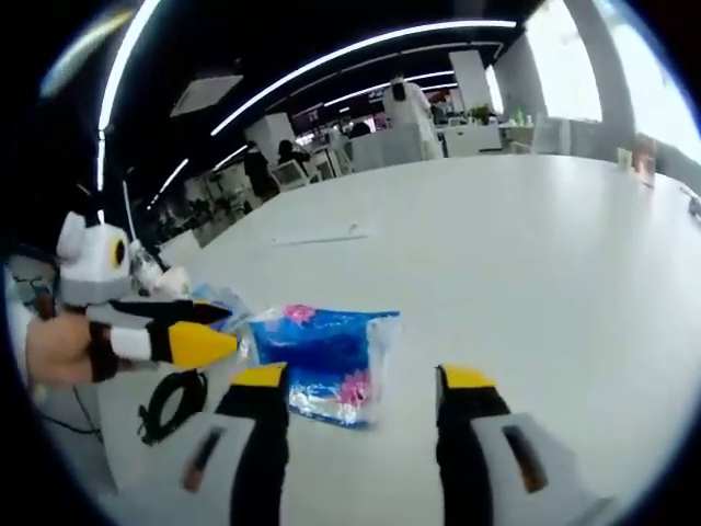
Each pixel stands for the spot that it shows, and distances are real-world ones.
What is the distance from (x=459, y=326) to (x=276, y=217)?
2.159 ft

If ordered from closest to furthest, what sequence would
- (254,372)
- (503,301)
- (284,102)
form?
1. (254,372)
2. (503,301)
3. (284,102)

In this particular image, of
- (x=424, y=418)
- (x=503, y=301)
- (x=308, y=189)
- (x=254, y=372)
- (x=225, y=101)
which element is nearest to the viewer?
(x=254, y=372)

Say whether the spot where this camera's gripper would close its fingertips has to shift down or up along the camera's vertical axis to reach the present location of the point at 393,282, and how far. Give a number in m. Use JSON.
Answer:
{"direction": "up", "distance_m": 0.038}

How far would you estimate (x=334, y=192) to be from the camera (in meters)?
0.73

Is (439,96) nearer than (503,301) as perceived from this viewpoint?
No

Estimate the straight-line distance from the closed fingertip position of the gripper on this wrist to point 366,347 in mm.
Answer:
26

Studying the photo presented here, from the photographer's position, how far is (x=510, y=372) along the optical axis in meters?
0.13

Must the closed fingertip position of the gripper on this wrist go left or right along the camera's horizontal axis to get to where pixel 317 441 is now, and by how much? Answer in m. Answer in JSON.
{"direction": "left", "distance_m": 0.042}

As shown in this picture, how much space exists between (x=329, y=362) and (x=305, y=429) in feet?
0.19

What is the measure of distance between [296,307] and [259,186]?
361.0 centimetres

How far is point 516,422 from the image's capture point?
0.05 metres

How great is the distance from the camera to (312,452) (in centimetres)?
12.0

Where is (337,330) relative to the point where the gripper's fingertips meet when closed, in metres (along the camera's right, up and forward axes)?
(-0.028, 0.010, 0.032)

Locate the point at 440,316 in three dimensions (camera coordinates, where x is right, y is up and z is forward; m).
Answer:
(0.072, -0.044, 0.194)

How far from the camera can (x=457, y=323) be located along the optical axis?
7.12 inches

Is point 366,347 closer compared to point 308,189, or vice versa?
point 366,347

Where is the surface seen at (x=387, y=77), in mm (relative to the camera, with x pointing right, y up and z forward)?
(593, 4255, 3833)

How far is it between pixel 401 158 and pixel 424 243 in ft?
3.22

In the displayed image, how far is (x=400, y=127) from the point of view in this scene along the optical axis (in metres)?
1.05

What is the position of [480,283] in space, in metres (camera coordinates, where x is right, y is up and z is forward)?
(0.121, -0.017, 0.210)

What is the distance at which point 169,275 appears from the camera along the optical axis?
0.33 meters

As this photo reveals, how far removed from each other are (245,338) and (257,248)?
350mm

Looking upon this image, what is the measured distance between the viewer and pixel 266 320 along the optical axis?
0.21 m

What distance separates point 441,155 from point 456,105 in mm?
2867

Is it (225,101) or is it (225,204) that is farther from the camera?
(225,204)

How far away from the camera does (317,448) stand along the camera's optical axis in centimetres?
12.2
